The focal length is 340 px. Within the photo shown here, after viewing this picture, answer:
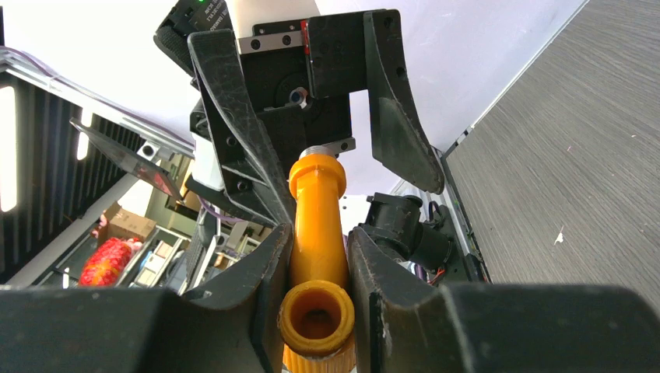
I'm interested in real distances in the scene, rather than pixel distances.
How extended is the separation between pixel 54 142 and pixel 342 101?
150.26 inches

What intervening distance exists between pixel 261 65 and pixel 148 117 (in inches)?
26.86

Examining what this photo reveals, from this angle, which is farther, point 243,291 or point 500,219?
point 500,219

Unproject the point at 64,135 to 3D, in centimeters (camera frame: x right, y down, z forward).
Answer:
(-247.7, -52.3, 315.1)

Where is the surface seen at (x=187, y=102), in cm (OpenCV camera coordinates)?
(-30.7, -19.6, 74.6)

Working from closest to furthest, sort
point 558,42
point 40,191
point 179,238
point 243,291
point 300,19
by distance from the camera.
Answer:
point 243,291 < point 300,19 < point 558,42 < point 40,191 < point 179,238

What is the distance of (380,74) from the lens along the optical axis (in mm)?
211

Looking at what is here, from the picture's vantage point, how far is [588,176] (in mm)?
374

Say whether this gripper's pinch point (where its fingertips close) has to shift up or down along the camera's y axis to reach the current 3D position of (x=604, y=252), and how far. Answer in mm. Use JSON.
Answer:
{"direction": "down", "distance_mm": 42}

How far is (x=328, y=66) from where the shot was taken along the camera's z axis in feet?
0.709

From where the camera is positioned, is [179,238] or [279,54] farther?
[179,238]

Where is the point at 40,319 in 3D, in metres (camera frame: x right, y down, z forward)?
(-0.027, 0.012, 0.032)

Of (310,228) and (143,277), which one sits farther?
(143,277)

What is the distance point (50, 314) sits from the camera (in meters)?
0.032

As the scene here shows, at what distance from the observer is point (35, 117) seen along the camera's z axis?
2.751m

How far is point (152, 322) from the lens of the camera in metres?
0.034

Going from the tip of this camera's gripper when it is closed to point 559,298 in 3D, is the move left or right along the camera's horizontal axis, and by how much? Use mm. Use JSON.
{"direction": "right", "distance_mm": 26}

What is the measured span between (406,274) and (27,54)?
0.964m

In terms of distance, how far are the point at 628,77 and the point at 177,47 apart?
48.0 cm

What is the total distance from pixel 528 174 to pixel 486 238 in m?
0.105

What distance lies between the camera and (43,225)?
11.357 ft

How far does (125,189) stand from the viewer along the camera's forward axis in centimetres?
405.5

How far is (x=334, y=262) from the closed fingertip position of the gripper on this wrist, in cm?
3.6

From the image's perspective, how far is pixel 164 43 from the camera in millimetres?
254

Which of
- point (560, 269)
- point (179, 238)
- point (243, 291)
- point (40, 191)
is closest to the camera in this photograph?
point (243, 291)

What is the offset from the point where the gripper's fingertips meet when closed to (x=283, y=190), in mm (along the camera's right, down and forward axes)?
(-18, -18, 15)

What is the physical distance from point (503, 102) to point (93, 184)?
14.658 ft
